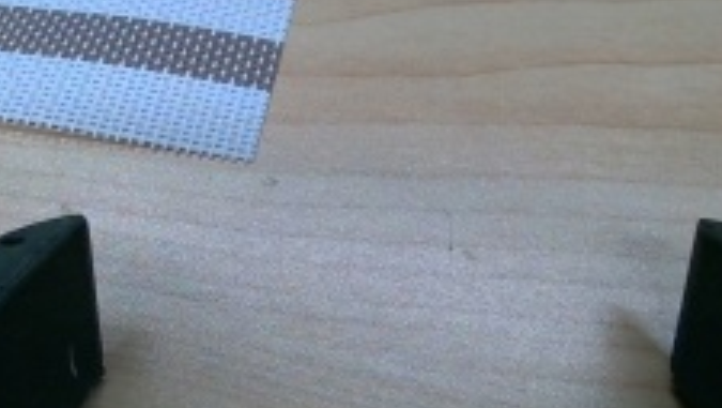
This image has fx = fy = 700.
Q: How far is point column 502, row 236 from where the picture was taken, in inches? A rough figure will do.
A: 4
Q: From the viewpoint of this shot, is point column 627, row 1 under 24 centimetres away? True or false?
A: true
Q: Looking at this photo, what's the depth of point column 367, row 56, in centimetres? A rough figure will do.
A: 13
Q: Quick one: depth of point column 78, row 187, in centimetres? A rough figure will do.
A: 11
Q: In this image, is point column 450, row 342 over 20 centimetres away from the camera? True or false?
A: false
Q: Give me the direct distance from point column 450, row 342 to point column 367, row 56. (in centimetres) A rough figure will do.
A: 5
